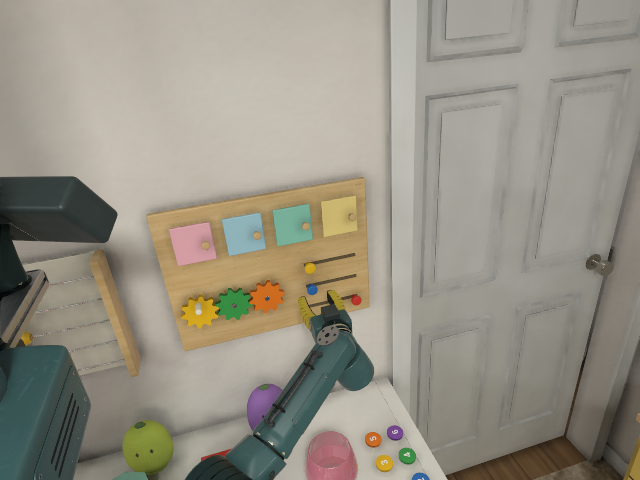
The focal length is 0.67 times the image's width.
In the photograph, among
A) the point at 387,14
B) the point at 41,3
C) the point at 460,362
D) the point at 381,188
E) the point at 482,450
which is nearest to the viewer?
the point at 41,3

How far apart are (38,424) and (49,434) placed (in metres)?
0.01

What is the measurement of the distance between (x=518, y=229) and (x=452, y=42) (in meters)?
0.62

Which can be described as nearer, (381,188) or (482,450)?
(381,188)

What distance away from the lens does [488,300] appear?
146.0 cm

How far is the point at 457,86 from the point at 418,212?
1.132ft

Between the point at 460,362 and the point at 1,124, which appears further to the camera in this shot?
the point at 460,362

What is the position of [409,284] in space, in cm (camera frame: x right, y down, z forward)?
(23.8, 11.8, 115.8)

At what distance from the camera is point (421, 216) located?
1245 millimetres

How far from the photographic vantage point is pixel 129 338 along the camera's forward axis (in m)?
0.97

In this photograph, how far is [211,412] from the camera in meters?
1.17

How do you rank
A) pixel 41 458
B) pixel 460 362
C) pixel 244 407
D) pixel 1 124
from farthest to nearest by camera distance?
pixel 460 362, pixel 244 407, pixel 1 124, pixel 41 458

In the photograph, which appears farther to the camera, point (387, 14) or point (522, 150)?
point (522, 150)

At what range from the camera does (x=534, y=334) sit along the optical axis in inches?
62.55

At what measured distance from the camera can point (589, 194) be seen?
4.521 ft

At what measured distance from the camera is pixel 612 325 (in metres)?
1.58

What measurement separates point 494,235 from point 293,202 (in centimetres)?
71.5

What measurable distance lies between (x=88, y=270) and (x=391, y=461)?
814 millimetres

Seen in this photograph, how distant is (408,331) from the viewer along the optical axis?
1.23m

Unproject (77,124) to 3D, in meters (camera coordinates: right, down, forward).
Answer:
(-0.446, -0.213, 0.801)

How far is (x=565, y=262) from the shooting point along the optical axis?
58.05 inches

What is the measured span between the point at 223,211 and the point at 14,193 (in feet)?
1.60

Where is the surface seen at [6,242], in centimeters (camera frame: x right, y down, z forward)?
(-34.2, 0.3, 47.5)
